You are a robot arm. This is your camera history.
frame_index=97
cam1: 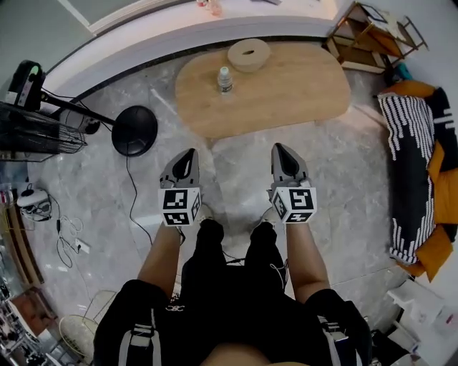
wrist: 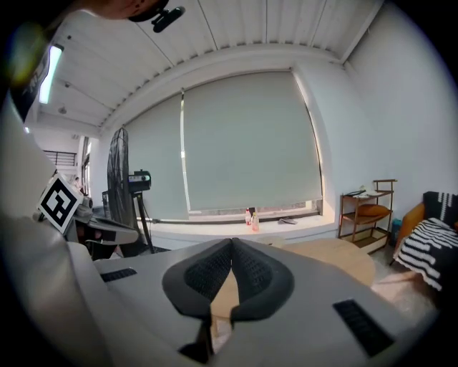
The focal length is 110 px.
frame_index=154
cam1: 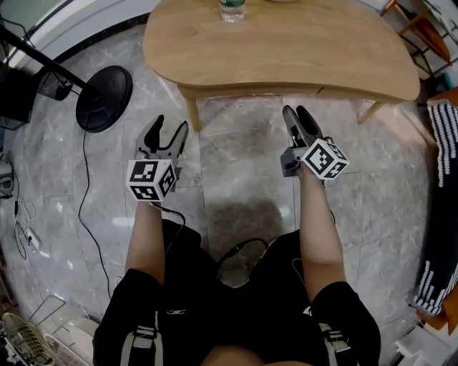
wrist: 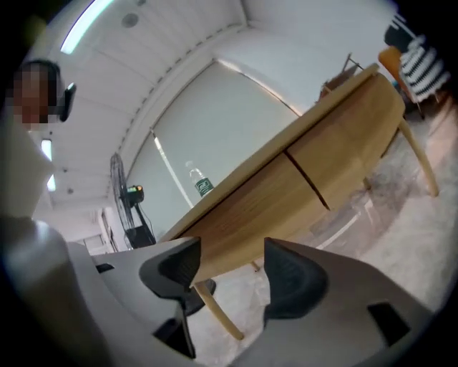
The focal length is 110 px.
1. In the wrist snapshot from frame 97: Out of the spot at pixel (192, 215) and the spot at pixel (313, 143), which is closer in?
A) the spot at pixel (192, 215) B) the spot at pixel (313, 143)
B
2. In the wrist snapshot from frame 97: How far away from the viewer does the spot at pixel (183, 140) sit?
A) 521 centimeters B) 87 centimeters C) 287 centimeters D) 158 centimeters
D
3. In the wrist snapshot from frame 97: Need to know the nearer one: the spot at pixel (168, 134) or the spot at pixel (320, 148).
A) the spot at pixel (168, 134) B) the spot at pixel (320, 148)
B
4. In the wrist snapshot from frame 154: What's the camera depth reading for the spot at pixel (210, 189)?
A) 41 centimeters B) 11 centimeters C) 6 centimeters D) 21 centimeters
A
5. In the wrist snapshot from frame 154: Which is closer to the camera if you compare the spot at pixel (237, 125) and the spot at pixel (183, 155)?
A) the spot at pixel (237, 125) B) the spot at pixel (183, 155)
A
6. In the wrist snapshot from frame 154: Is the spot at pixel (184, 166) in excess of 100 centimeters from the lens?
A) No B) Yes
B
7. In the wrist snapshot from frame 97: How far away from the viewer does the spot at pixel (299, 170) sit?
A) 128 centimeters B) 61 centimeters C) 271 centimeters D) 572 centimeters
A
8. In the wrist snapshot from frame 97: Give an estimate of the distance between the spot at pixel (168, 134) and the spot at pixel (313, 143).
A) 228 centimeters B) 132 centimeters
A
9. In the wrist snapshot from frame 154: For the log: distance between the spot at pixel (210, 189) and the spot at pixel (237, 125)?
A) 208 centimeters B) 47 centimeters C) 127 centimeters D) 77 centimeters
C
